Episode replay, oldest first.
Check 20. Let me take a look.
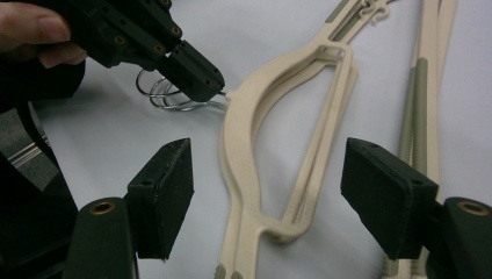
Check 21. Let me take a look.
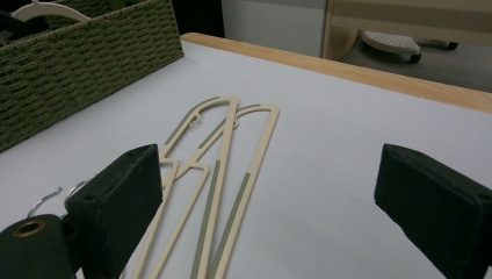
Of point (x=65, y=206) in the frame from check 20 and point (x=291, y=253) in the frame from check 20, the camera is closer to point (x=291, y=253) in the frame from check 20.
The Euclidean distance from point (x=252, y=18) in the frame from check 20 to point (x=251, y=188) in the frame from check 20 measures 0.204 m.
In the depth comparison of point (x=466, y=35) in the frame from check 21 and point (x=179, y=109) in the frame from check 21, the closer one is point (x=179, y=109) in the frame from check 21.
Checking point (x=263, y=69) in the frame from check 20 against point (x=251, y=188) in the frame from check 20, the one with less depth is point (x=251, y=188) in the frame from check 20.
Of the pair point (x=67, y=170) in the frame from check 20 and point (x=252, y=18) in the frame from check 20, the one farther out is point (x=252, y=18) in the frame from check 20.
